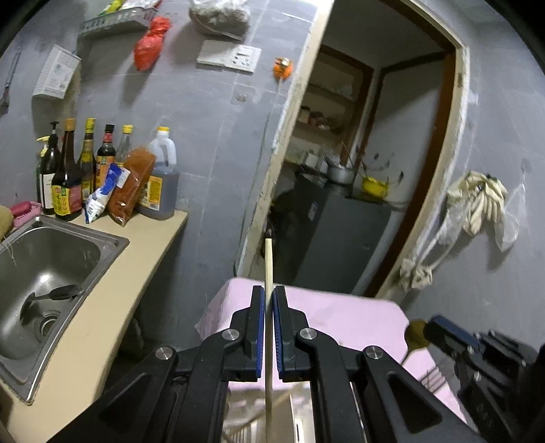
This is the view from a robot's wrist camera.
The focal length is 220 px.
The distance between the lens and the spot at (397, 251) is 0.906 metres.
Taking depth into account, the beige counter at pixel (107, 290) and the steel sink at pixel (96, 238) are 0.184 metres apart.
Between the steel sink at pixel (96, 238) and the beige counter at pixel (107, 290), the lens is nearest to the beige counter.
